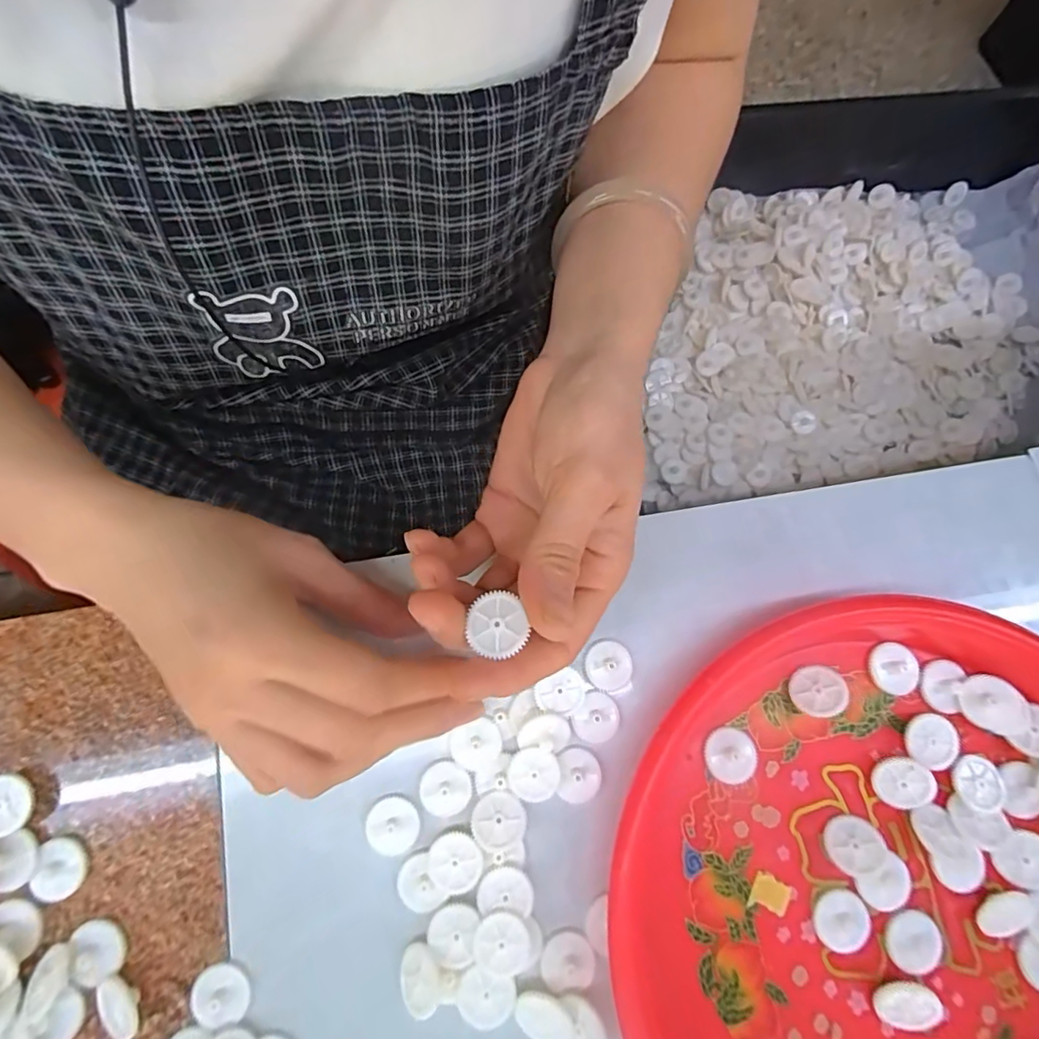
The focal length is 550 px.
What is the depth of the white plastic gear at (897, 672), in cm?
24.3
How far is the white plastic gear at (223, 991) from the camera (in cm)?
20.8
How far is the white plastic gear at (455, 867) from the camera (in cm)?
21.7
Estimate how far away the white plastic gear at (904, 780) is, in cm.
22.9
